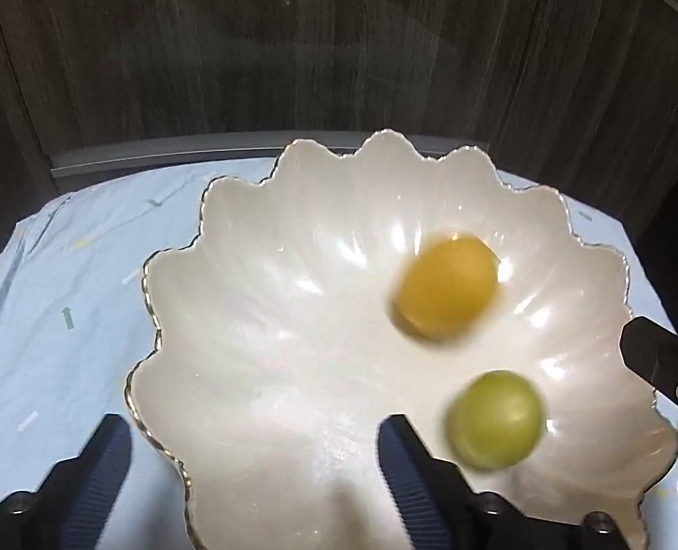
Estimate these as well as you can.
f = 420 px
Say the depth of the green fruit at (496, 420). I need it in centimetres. Around 17 centimetres
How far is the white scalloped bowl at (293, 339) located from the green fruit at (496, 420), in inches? Around 5 inches
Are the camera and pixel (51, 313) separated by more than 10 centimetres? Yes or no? Yes
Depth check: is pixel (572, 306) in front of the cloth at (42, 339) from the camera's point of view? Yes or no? No
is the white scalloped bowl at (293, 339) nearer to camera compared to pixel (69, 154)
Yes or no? Yes
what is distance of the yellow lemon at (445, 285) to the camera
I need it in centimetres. Around 21 centimetres
